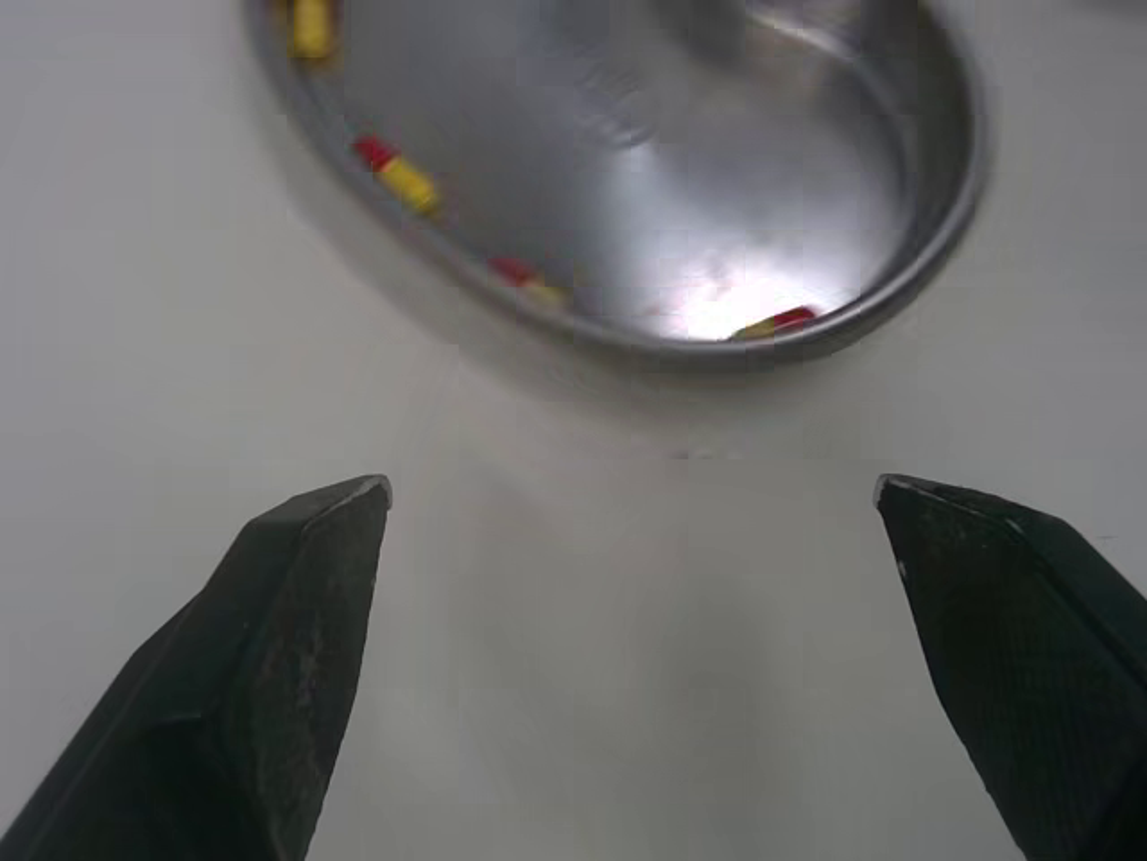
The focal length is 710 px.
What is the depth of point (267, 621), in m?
0.06
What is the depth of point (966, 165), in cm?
14.5
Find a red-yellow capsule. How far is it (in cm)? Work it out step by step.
Position in the image: (413, 178)
Edges: (359, 138), (437, 209)
Apparent size = √((437 − 359)² + (209 − 138)²) = 105 px
Physical size ≈ 2.5 cm
Depth = focal length × physical size ÷ apparent size = 710 × 2.5 ÷ 105 = 16.9 cm
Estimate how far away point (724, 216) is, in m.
0.16
